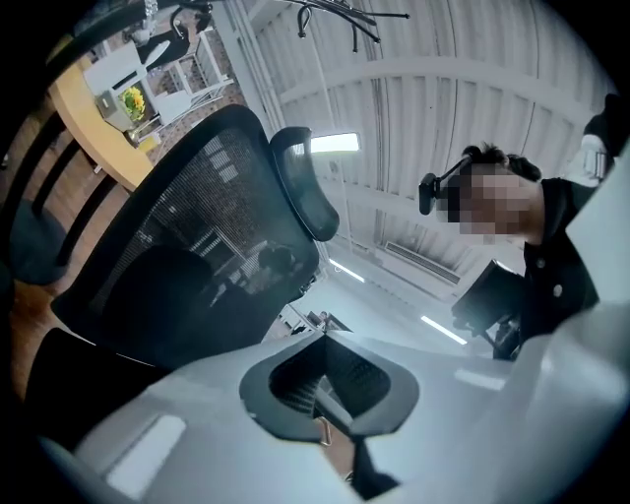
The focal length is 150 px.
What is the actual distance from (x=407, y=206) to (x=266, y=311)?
2.160 m

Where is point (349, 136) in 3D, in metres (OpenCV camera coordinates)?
(0.313, -1.200, 1.237)

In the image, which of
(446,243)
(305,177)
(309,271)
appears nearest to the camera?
(305,177)

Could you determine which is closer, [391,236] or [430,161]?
[430,161]

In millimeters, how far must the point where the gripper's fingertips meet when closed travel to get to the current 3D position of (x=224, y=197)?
273

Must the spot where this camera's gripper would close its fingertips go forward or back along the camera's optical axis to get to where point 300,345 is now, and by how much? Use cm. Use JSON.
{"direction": "back", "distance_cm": 2.5}

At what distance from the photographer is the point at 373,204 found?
223.1 cm

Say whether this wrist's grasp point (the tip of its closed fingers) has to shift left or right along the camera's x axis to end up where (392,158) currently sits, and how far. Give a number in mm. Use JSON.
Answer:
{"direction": "right", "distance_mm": 926}

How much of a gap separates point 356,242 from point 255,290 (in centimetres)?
319.7

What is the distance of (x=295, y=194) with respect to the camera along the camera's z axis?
14.28 inches

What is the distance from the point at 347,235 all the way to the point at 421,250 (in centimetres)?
148.3

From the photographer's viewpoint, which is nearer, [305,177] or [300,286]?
[305,177]

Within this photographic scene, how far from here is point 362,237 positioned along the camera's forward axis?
122.72 inches

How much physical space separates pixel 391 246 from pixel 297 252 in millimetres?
2446

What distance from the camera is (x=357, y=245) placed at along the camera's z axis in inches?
128.41

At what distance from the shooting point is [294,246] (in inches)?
16.90

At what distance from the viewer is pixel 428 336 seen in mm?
3154

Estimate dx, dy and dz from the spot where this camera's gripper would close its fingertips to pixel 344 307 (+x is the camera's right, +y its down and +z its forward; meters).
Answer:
(0.710, 1.408, 3.930)

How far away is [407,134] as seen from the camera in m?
1.238

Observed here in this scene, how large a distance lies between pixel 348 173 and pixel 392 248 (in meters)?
1.471

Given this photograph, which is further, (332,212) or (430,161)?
(430,161)

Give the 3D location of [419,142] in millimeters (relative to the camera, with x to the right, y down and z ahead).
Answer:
(1114, -1256, 1211)

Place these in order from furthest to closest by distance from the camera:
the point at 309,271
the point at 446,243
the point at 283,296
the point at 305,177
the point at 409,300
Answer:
the point at 409,300 > the point at 446,243 > the point at 309,271 > the point at 283,296 > the point at 305,177

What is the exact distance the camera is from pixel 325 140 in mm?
1457

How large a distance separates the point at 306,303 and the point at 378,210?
3.041m

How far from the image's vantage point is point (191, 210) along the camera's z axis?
0.196 metres

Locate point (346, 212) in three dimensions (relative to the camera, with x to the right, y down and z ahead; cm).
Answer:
(51.7, -82.9, 271.8)
